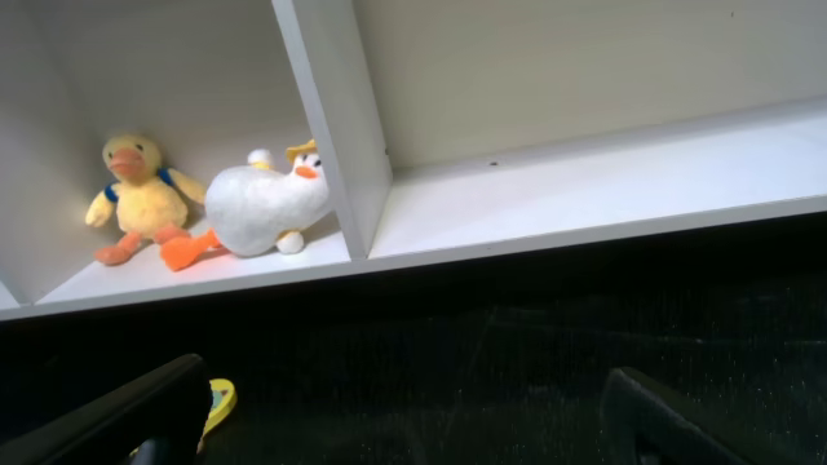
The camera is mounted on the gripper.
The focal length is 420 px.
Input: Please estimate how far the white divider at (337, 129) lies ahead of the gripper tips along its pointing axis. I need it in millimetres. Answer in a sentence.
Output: To be level with the white divider at (337, 129), the gripper must still advance 220 mm.
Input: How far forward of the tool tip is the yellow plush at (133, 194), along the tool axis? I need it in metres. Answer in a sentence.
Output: To be level with the yellow plush at (133, 194), the gripper must still advance 0.314 m.
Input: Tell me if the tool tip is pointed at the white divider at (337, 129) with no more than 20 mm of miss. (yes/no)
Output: no
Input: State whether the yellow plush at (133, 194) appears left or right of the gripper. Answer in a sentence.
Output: From the hand's current position, the yellow plush at (133, 194) is to the left.
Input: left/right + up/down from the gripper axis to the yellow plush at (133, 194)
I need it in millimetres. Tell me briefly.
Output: Move 285 mm left and 90 mm down.
